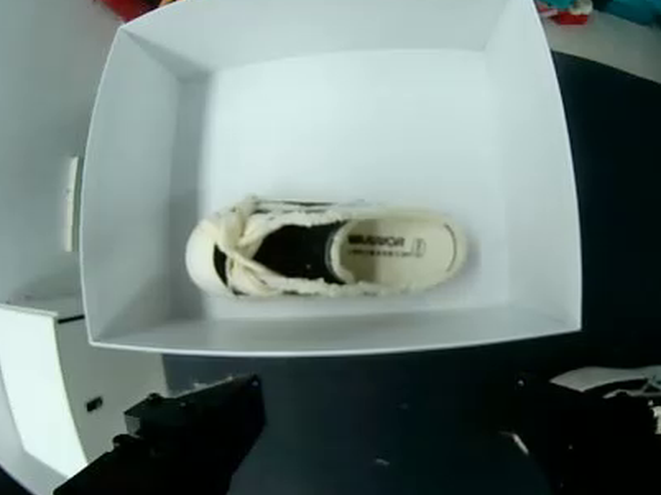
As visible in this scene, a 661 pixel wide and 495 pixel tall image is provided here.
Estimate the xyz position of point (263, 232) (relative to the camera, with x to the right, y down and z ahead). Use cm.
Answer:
(-5.4, -1.2, 27.8)

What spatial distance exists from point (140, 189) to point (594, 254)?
492 mm

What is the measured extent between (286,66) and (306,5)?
0.322 ft

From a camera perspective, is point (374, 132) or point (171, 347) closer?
point (171, 347)

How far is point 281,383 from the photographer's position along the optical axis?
1.151ft

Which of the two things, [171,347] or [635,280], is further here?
[635,280]

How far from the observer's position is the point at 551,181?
0.211 m

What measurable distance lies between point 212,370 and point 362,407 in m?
0.173

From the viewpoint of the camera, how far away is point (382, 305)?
1.099ft

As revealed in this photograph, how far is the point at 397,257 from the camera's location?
30.8 centimetres

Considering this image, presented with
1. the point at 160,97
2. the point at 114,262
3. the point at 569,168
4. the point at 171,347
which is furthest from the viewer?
the point at 160,97

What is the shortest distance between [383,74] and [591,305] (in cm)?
34.6

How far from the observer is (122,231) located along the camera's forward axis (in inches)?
11.33

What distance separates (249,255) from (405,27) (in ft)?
0.886

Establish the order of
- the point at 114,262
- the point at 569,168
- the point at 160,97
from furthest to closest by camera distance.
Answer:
1. the point at 160,97
2. the point at 114,262
3. the point at 569,168

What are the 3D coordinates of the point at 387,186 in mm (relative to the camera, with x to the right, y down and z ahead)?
(55, -61, 338)

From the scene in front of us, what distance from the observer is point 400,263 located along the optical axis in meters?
0.307

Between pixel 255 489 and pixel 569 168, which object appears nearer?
pixel 569 168

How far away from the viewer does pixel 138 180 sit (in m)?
0.314

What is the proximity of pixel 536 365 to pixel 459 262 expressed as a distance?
0.157 metres

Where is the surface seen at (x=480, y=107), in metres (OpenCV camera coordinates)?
(0.156, -0.153, 0.326)

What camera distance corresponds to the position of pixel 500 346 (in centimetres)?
31.8

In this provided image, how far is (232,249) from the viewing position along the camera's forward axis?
27.6cm
